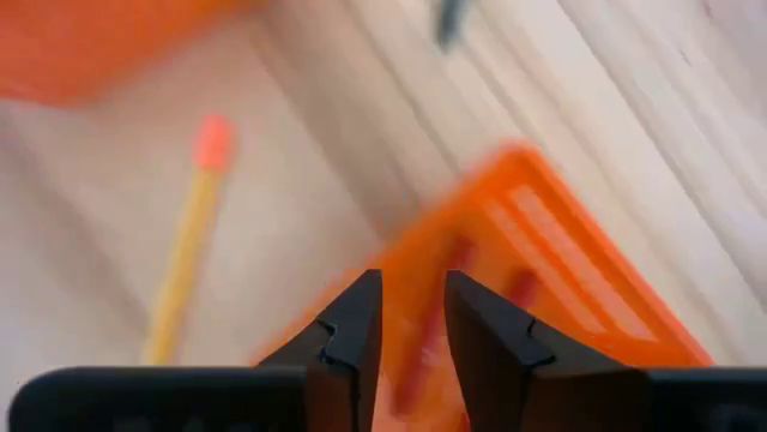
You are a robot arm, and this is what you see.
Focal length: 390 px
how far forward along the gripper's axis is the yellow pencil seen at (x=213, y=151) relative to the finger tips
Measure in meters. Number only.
0.090
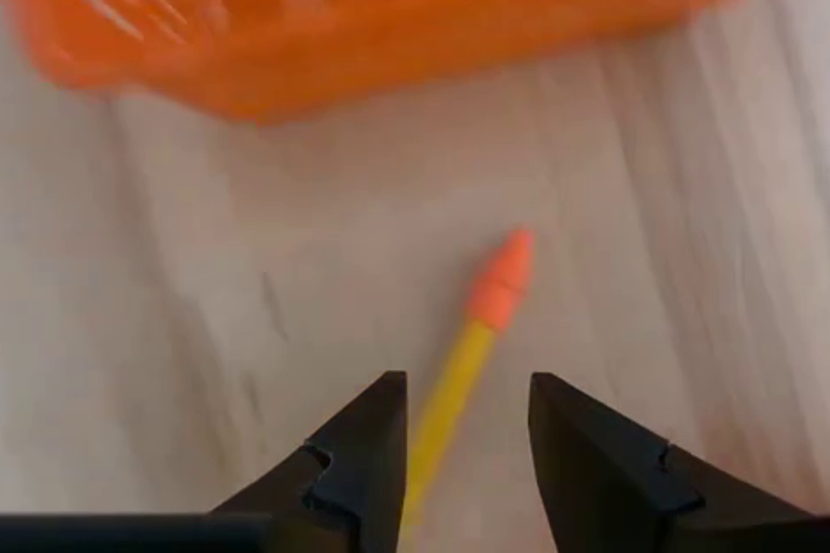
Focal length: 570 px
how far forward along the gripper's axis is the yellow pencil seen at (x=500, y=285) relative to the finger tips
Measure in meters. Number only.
0.027
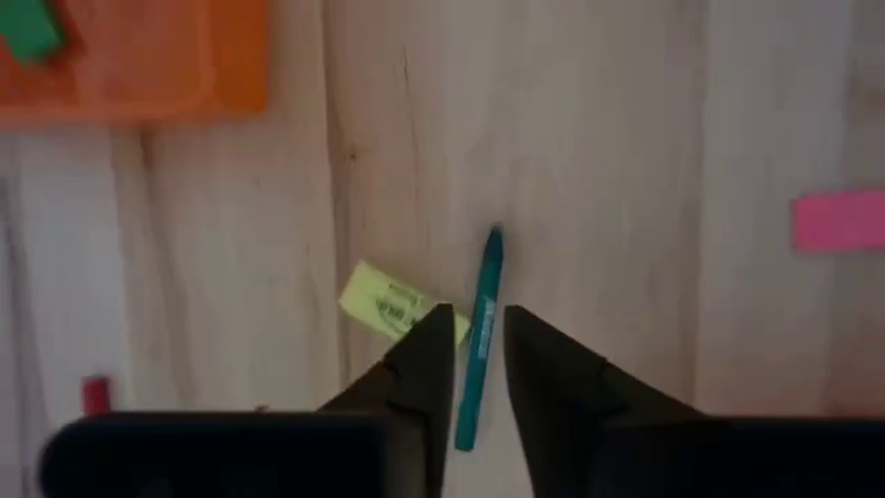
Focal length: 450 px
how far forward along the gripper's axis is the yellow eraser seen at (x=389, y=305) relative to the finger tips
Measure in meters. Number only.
0.059
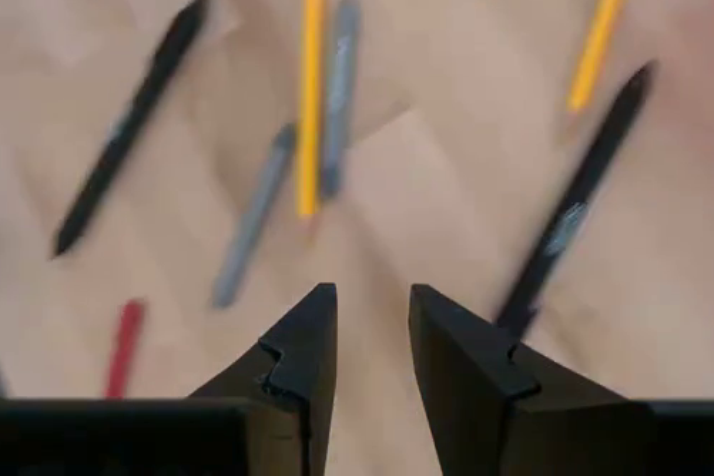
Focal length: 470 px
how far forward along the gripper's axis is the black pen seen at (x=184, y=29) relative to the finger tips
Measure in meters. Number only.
0.139
